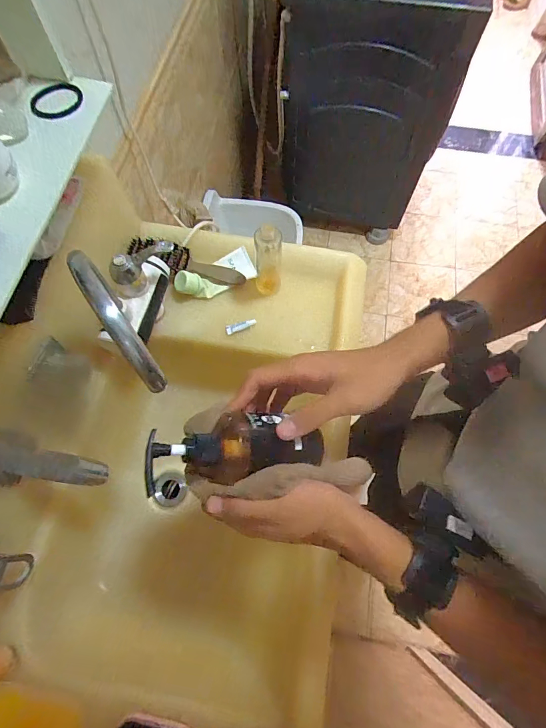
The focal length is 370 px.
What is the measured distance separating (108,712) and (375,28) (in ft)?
4.936

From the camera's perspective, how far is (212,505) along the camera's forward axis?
30.5cm

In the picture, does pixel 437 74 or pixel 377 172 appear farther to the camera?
pixel 377 172

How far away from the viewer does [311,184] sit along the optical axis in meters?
1.572

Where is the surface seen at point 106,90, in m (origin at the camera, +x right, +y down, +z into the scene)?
(-0.215, -0.353, 0.484)

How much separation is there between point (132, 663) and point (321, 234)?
1666mm

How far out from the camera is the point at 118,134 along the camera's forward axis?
0.728m

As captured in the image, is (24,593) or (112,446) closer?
(24,593)

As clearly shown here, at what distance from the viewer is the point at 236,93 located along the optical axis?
141.5 centimetres

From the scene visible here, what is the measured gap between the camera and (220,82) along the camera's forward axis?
1.342 m

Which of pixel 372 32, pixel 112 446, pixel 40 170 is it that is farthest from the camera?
pixel 372 32

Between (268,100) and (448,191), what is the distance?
92.9 centimetres

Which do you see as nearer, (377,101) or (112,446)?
(112,446)

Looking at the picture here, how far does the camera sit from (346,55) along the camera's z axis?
3.564ft

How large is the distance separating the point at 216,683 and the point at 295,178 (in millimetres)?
1616

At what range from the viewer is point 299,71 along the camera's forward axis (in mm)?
1151

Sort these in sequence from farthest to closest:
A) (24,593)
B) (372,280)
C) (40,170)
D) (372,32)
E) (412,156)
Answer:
(372,280), (412,156), (372,32), (24,593), (40,170)

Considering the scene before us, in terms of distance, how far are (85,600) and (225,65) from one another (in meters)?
1.599

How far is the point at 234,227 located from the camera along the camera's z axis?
133.5 cm

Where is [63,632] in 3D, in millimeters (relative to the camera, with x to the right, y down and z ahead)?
(-280, 359, 501)

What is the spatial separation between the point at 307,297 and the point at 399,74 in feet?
2.903

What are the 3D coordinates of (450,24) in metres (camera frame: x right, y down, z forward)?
(0.447, -0.856, 0.943)

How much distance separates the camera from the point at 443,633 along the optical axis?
0.298 meters
